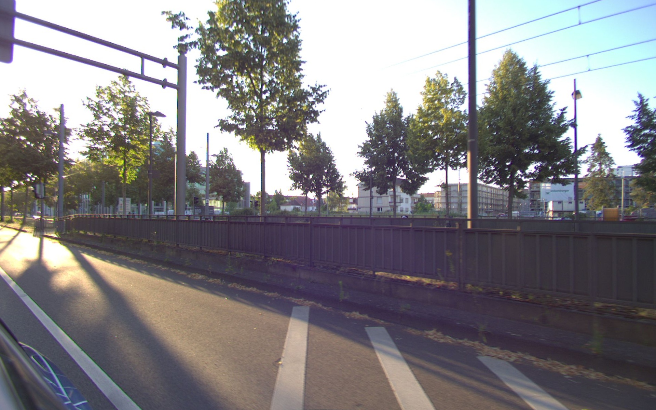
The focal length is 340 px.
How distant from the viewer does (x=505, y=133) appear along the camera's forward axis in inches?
887

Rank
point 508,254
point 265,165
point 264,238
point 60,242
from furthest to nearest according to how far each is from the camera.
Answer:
point 60,242
point 265,165
point 264,238
point 508,254

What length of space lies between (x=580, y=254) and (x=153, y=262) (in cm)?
956

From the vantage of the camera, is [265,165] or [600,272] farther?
[265,165]

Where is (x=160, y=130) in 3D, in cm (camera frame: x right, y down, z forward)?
(-721, -317, 1517)

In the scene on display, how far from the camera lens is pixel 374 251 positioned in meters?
5.58

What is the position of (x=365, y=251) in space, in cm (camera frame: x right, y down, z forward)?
(70, 77, 567)

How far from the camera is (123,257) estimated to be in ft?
36.5

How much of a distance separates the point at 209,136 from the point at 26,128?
14646 millimetres

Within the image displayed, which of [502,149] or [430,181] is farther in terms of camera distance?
[430,181]

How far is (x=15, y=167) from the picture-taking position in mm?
25535

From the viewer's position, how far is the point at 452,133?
15.4m

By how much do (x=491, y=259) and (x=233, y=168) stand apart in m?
51.4

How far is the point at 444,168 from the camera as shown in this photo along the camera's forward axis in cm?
1654

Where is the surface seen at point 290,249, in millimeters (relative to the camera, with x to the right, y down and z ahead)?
(-659, 904, 6863)

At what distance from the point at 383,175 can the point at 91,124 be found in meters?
21.4

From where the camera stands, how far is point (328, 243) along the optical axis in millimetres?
6244

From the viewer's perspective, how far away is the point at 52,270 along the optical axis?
29.5ft

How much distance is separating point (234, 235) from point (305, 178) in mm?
16062

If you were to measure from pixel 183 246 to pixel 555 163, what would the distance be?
81.8 ft

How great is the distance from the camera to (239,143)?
30.6 feet

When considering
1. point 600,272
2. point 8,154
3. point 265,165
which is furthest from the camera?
point 8,154

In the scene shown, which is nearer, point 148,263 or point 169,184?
point 148,263
